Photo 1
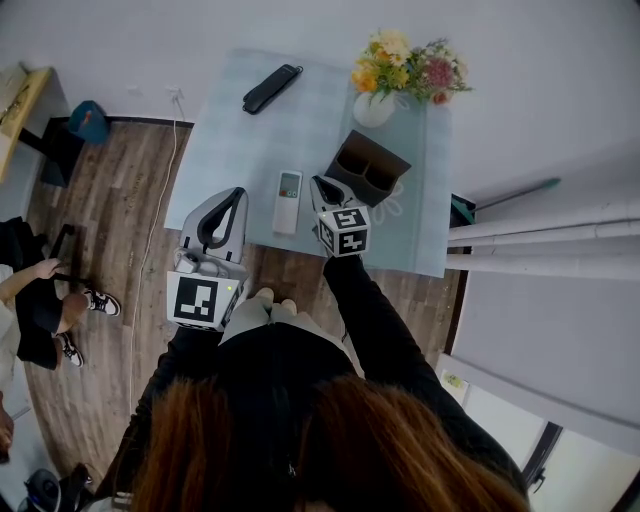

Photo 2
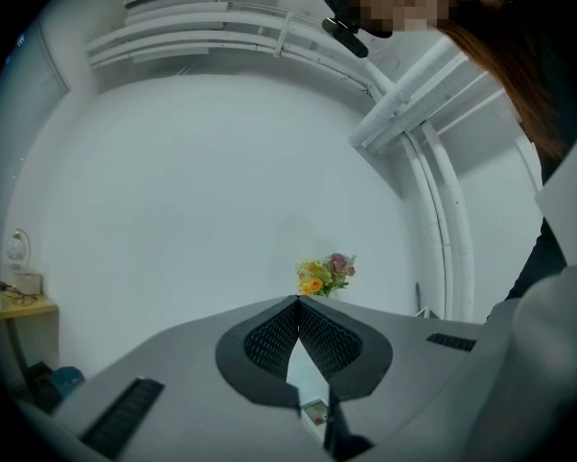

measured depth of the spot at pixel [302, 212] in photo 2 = 746 mm
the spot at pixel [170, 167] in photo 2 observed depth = 591 mm
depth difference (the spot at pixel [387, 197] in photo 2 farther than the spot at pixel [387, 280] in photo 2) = 170 mm
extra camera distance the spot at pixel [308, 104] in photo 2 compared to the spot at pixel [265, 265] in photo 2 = 349 mm
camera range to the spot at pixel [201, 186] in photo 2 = 624 mm
